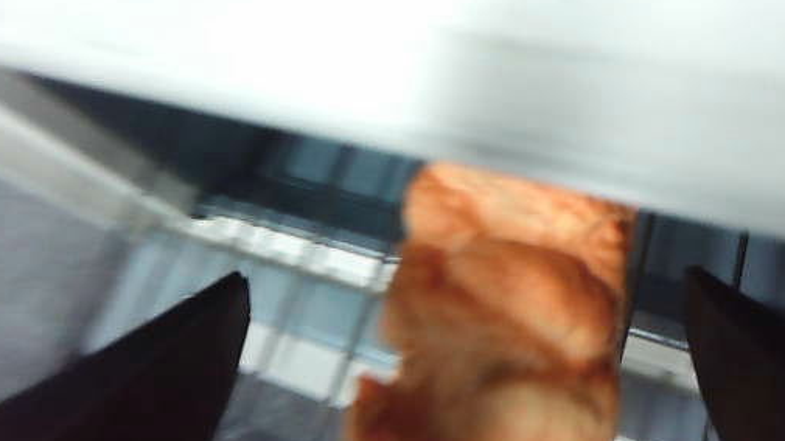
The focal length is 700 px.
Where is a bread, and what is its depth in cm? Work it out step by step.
Position in the image: (501, 362)
Endpoints: (380, 325), (616, 372)
Apparent size = sqrt((616 - 380)^2 + (372 - 325)^2) = 241 px
Physical size ≈ 3.3 cm
Depth = focal length * physical size / apparent size = 700 * 3.3 / 241 = 9.6 cm
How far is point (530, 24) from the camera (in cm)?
7.1
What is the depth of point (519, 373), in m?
0.090
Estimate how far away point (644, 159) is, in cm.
7.0
